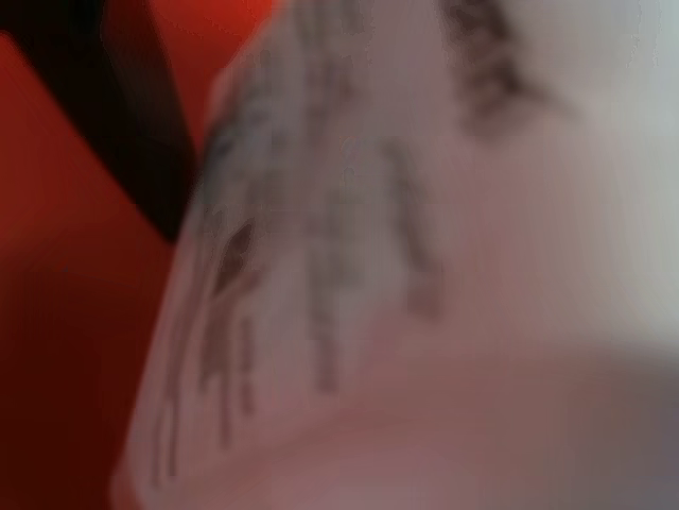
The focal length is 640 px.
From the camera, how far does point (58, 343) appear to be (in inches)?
3.99

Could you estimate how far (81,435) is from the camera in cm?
9.5

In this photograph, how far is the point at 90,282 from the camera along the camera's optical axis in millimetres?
106

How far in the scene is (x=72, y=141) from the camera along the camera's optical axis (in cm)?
12.0

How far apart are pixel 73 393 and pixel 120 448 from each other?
1.2 cm

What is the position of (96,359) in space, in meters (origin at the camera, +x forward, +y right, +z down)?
(0.100, -0.037, 0.017)

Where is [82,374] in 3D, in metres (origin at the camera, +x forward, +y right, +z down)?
(0.099, -0.039, 0.019)

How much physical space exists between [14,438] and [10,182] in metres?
0.05

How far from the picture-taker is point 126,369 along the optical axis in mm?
99

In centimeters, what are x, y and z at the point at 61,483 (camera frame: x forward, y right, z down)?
(9.2, -3.9, 3.3)

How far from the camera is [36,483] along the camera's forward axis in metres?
0.09

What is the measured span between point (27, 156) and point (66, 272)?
0.087 feet

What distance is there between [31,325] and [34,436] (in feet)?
0.06

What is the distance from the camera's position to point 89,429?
3.74 inches

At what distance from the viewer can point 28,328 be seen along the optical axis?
0.10 meters

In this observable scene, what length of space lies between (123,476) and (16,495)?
0.01 m

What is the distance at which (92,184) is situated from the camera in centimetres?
11.5
